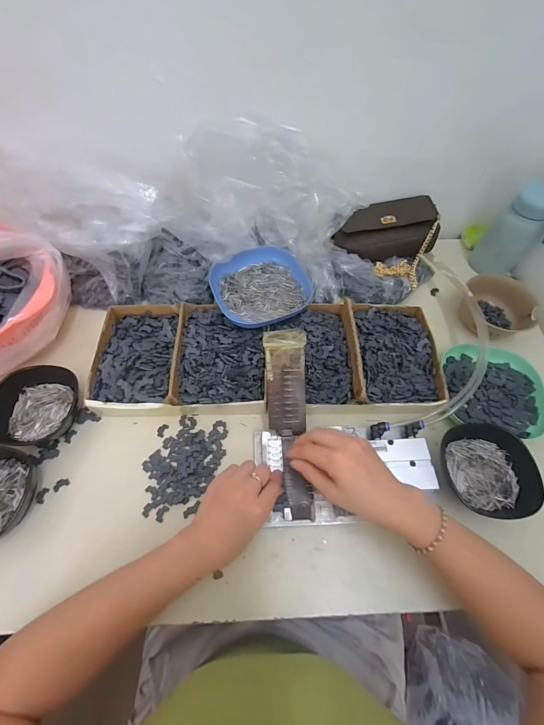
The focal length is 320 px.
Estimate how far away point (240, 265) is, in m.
0.479
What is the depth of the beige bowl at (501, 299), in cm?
51.0
